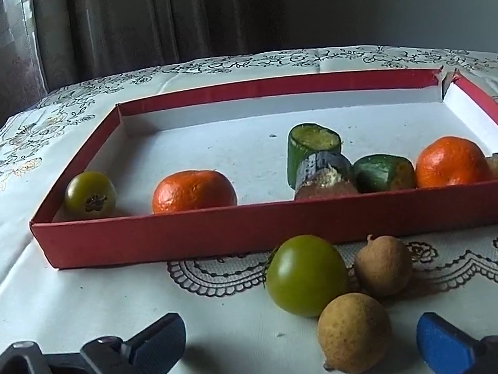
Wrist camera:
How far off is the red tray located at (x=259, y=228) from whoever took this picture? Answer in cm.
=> 18.7 cm
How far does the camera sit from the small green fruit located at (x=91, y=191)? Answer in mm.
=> 210 mm
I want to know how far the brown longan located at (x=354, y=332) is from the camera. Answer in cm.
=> 13.3 cm
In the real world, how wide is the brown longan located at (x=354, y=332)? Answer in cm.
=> 2.8 cm
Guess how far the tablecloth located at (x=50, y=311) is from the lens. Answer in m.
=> 0.173 m
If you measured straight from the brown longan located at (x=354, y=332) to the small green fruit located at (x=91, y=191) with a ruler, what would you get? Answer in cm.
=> 17.4 cm
